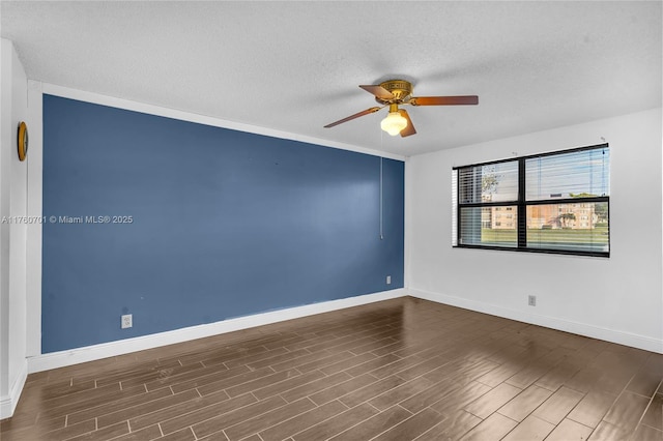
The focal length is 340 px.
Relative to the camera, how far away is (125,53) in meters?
2.36

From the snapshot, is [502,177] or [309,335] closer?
[309,335]

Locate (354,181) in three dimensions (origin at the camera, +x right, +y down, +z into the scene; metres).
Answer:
(0.35, -0.59, 5.15)

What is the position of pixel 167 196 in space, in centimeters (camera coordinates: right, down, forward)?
(-169, -25, 348)

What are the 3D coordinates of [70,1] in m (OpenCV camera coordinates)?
(-1.40, -1.18, 1.82)

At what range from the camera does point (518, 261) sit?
4.43 metres

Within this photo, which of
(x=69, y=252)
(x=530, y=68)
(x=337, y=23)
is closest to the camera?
(x=337, y=23)

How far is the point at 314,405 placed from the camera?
234 centimetres

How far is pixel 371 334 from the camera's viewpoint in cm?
381

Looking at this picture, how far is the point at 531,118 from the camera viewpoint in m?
3.70

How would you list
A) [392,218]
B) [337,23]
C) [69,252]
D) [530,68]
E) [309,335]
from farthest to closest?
[392,218], [309,335], [69,252], [530,68], [337,23]

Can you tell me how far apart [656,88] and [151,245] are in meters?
4.76

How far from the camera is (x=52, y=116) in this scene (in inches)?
115

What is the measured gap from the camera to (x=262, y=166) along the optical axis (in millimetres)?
4180

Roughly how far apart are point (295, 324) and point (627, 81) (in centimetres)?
398

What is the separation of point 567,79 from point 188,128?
11.6 feet

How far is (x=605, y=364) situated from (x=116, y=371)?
425 centimetres

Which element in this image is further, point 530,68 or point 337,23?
point 530,68

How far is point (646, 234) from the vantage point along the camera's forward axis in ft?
11.2

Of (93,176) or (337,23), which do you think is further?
(93,176)

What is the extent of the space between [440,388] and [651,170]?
10.0ft

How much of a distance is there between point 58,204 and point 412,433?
10.9 ft

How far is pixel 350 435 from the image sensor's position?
2.01 meters
